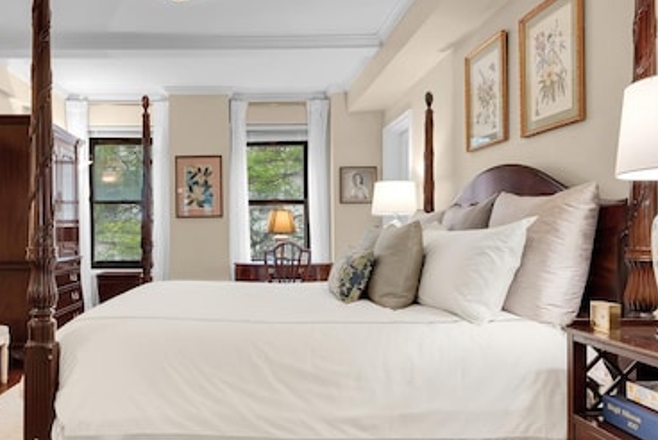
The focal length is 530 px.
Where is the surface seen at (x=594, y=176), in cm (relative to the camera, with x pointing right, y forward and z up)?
(108, 246, 18)

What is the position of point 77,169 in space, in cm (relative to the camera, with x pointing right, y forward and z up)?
(-256, 503, 52)

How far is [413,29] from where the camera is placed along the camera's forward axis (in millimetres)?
3671

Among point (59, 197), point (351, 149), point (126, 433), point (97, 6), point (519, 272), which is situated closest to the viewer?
point (126, 433)

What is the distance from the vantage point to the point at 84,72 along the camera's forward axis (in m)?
4.76

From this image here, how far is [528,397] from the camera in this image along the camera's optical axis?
1852 mm

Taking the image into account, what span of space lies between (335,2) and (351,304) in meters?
2.39

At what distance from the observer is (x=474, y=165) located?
3.60 metres

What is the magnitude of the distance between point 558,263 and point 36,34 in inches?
79.9

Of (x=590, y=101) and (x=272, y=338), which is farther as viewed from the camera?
(x=590, y=101)

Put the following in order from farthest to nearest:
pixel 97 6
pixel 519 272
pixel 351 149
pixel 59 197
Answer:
pixel 351 149 → pixel 59 197 → pixel 97 6 → pixel 519 272

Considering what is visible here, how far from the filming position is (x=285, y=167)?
6.00 metres

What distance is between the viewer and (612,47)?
7.79 feet

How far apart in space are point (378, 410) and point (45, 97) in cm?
155

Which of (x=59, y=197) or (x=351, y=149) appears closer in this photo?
(x=59, y=197)

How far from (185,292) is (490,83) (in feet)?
7.12

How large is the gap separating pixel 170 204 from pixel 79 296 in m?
1.46

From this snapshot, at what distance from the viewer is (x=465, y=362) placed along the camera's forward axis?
6.01 ft

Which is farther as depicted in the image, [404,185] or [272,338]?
[404,185]

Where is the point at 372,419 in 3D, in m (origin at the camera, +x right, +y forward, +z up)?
(0.13, 1.78, -0.66)

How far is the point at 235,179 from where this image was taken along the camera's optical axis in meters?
5.67

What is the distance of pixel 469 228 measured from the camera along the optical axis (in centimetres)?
278

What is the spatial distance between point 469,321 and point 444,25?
222 centimetres
